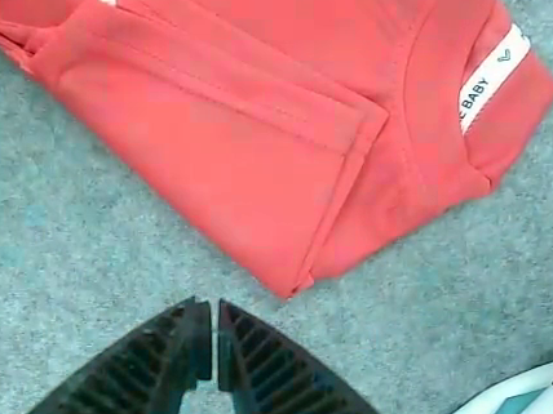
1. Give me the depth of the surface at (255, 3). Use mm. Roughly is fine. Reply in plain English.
It's roughly 221 millimetres from the lens.
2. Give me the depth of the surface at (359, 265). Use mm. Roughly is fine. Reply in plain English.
That's 252 millimetres.
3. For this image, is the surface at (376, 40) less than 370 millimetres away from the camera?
yes
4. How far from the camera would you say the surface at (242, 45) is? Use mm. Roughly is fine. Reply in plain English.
Looks like 221 millimetres.
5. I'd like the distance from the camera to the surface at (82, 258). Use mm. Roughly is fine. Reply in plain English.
Close to 238 millimetres.
